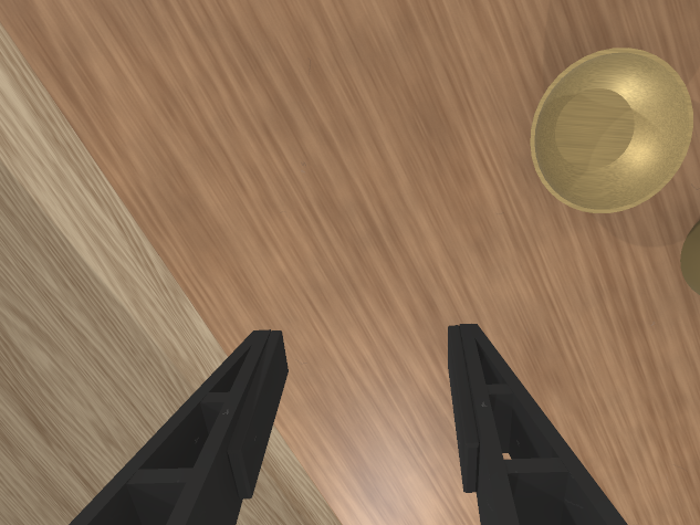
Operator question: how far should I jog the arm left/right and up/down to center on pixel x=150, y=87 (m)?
left: 0.179 and up: 0.004

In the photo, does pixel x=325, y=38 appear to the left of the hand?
Yes

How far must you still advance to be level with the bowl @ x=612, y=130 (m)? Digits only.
0.311

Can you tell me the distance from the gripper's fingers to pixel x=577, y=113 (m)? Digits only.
0.343

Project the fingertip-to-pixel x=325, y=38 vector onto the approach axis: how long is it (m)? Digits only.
0.324

